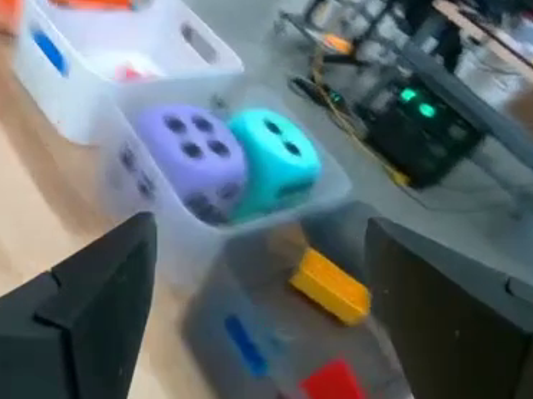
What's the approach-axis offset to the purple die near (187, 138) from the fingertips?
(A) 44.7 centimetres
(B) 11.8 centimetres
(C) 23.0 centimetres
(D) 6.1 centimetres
C
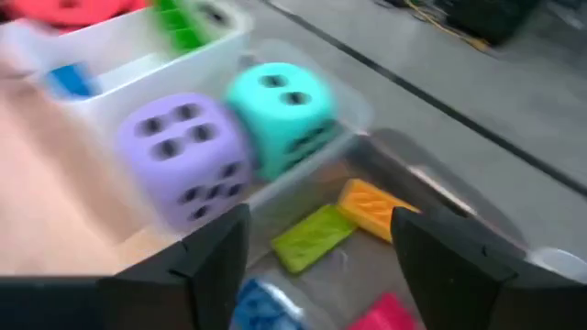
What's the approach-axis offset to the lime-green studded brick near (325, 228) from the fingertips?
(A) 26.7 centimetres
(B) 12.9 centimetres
B
